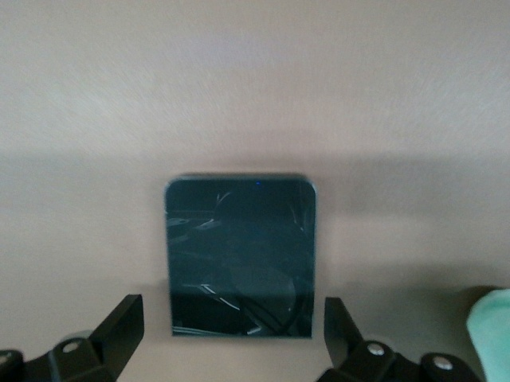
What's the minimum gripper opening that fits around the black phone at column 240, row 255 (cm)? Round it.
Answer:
7 centimetres
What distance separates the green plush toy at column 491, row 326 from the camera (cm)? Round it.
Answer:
15 centimetres
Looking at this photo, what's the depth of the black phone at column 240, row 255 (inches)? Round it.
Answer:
6 inches
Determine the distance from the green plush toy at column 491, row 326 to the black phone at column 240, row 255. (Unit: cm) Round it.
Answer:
13 centimetres
